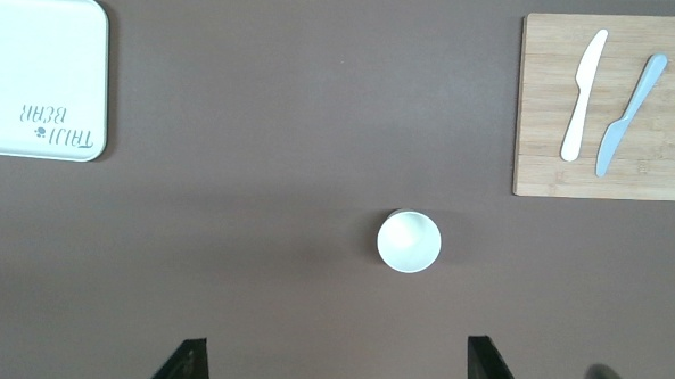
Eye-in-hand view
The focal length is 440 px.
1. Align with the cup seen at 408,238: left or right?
right
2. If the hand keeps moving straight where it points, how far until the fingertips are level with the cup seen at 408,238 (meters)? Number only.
0.422
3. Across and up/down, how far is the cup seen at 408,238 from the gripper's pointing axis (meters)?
0.070 right, 0.063 down
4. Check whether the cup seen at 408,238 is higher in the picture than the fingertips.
yes
